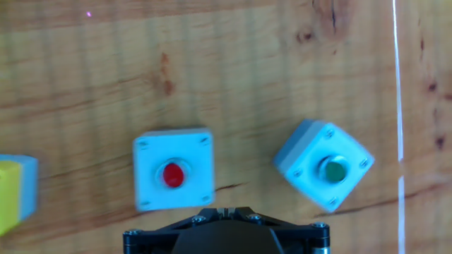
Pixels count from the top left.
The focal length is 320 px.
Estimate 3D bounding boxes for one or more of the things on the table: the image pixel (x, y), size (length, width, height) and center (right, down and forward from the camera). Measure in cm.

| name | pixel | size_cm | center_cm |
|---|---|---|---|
| white box with green button | [323, 162] | [7.9, 7.5, 8.7] | [10.9, 4.0, 37.5] |

